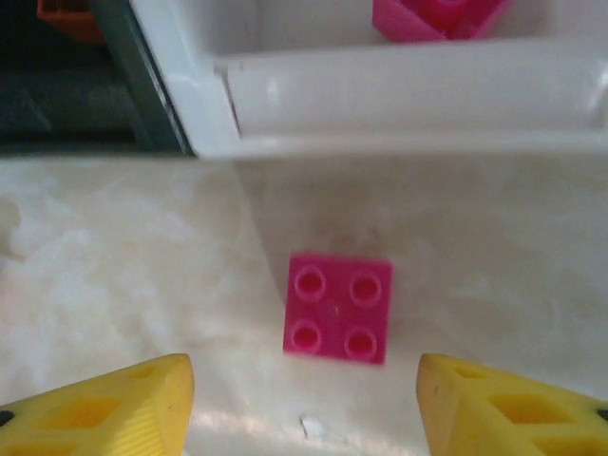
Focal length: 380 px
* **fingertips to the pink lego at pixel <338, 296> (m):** 0.026
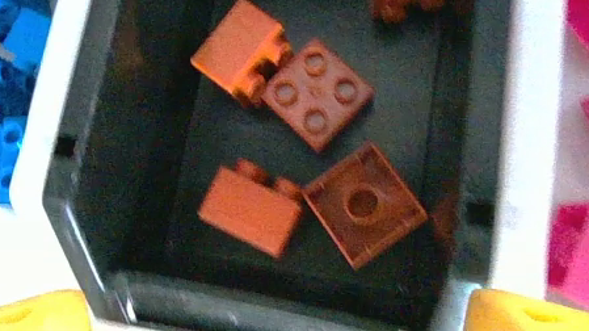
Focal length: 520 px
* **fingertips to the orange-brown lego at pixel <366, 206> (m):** 0.095
